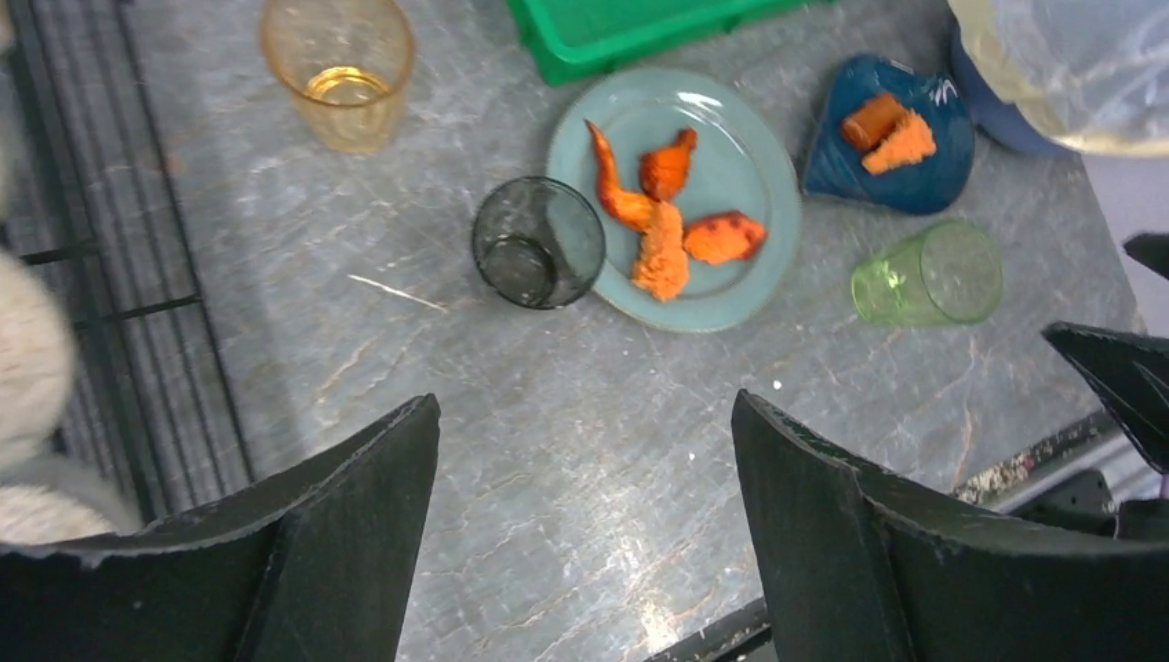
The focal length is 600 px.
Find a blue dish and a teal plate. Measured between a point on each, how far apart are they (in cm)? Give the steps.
Blue dish: pixel (914, 189), depth ≈ 55.2 cm
Teal plate: pixel (647, 102), depth ≈ 48.2 cm
Offset across the image ≈ 26.2 cm
Depth offset = 55.2 − 48.2 = 7.0 cm
Distance = √(offset across the image² + depth offset²) = √(26.2² + 7.0²) = 27.1 cm
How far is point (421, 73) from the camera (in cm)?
44.5
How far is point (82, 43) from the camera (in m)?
0.381
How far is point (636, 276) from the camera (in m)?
0.445
